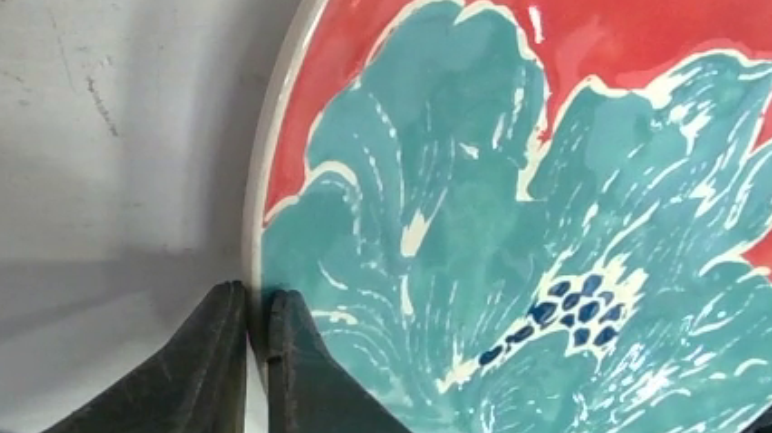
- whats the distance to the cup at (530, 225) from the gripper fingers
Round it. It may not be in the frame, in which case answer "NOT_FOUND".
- NOT_FOUND
- By how much, and which way, is the plate at (646, 95) off to the side of the gripper? Round it. It may not be in the frame, in which case answer "NOT_FOUND".
- 9 centimetres to the right
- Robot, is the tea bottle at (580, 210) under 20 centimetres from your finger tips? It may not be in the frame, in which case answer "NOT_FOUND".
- NOT_FOUND
